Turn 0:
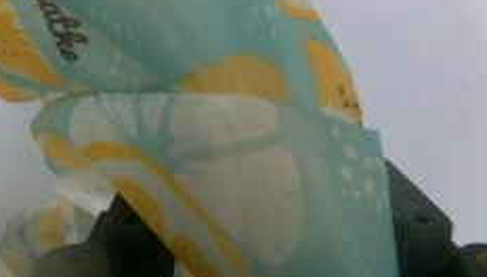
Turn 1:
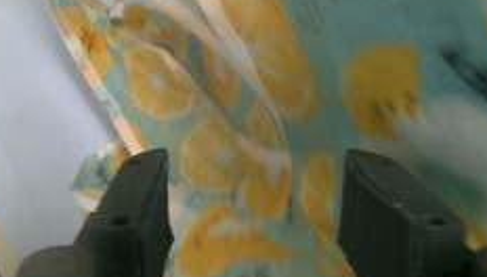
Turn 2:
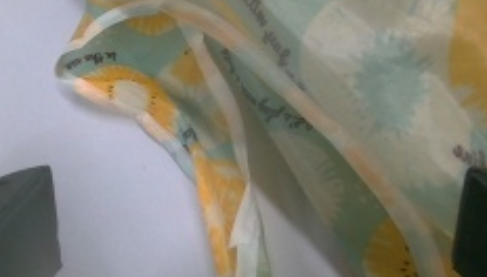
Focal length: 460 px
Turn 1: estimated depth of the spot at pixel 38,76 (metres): 0.314
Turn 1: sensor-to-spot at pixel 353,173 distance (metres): 0.098
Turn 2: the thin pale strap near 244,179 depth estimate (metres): 0.173
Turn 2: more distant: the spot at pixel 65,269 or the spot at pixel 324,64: spot at pixel 65,269
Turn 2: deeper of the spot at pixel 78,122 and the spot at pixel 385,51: spot at pixel 78,122
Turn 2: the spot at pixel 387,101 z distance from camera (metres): 0.118
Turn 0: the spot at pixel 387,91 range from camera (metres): 0.324
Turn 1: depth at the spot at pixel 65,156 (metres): 0.314
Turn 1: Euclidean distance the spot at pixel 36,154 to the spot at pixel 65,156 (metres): 0.021
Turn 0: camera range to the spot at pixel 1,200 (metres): 0.300
